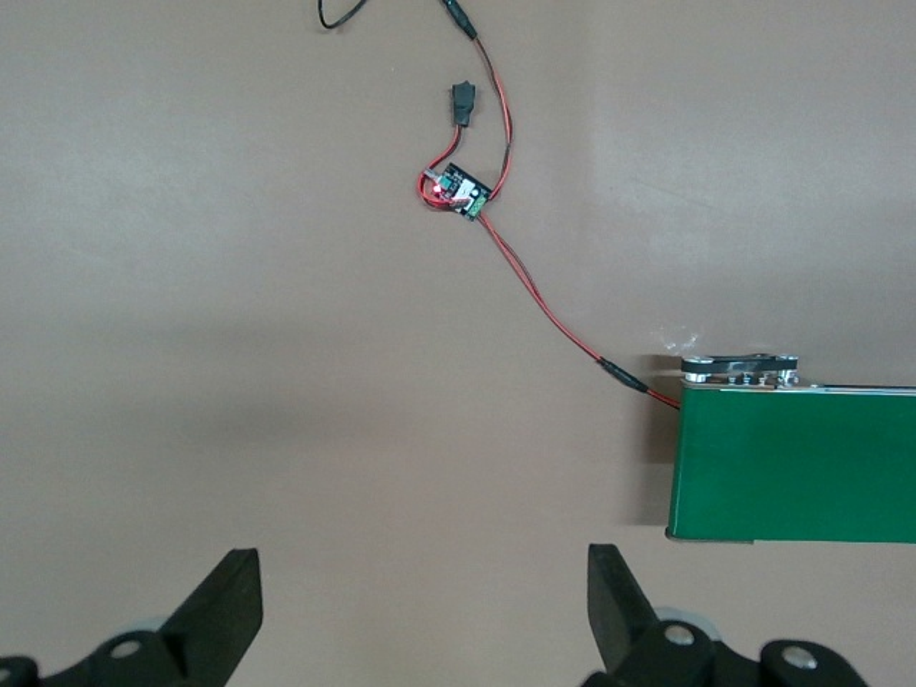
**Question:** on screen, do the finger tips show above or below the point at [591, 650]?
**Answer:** The finger tips appear above the point at [591, 650] in the camera image.

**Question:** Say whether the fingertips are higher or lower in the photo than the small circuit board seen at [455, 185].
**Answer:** The fingertips are lower in the photo.

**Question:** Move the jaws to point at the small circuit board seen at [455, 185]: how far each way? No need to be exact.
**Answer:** Move 3 millimetres to the right and 187 millimetres up.

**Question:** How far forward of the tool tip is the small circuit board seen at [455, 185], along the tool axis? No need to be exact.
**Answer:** 384 millimetres forward.

